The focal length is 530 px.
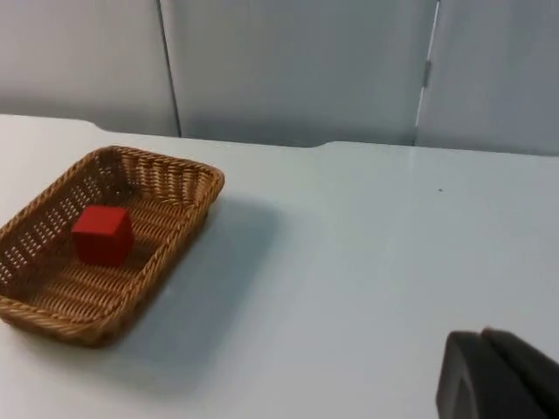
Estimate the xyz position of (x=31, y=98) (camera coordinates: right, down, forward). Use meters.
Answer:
(-0.445, -0.228, 0.968)

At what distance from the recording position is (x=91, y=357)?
1.787 feet

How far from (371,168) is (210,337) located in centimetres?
39.1

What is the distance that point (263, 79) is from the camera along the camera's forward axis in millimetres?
859

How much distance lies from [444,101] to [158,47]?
45.7 cm

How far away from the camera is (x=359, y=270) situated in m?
0.64

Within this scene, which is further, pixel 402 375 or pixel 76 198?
pixel 76 198

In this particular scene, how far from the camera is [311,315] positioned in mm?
586

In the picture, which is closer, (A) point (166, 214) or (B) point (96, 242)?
(B) point (96, 242)

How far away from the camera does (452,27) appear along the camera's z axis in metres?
0.75

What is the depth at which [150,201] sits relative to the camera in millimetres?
738

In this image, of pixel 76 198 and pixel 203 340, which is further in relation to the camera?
pixel 76 198

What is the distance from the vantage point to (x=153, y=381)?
0.52 meters

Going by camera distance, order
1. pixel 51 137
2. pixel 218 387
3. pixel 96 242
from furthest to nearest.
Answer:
pixel 51 137, pixel 96 242, pixel 218 387

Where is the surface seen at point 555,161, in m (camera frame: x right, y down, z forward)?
(0.428, -0.098, 0.829)

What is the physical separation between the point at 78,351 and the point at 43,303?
3.24 inches

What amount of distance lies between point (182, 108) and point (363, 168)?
33.6 centimetres

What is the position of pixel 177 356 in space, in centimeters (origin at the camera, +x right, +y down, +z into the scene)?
(-10.3, 13.5, 54.5)

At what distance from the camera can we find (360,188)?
776 mm

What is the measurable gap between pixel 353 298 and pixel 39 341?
0.34 meters

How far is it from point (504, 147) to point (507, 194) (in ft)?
0.43

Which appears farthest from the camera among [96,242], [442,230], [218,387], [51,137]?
[51,137]

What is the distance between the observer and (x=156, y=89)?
906mm
